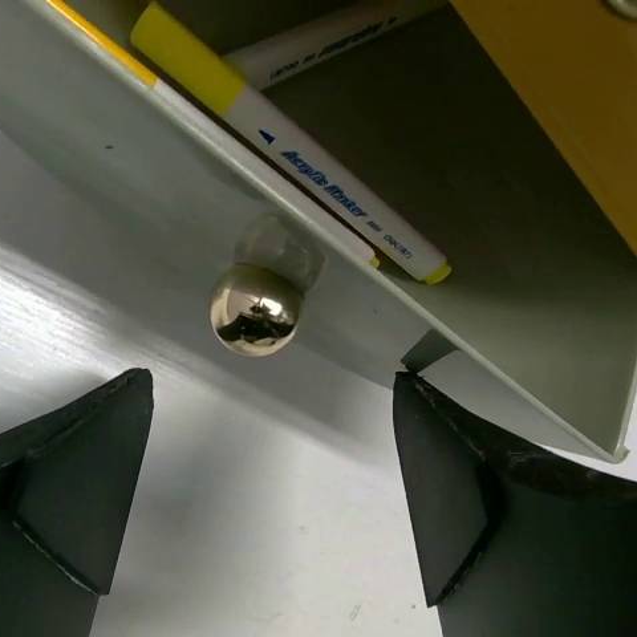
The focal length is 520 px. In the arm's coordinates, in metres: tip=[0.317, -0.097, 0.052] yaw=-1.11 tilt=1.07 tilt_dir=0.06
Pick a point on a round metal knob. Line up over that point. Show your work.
Round metal knob: at (255, 305)
Going straight down, the gripper lands at: (207, 376)
Offset right in the picture ≈ -0.019 m, after correcting for the viewing angle (in raw pixels, the point is right of the landing spot)
Offset up in the picture ≈ 0.020 m
Picture right, in the arm's axes = (cos(yaw), sin(yaw)) = (cos(-1.11), sin(-1.11)) = (0.445, -0.896)
Picture up, in the arm's axes = (-sin(yaw), cos(yaw)) = (0.896, 0.445)
Move = offset right × picture right + offset up × picture up = -0.019 × (0.445, -0.896) + 0.020 × (0.896, 0.445) = (0.009, 0.026) m
Goal = tip + move = (0.317, -0.097) + (0.009, 0.026) = (0.326, -0.071) m
Length of the move = √(0.009² + 0.026²) = 0.028 m
Lined up before moving (within 0.02 m)? 0.028 ≥ 0.02, so no
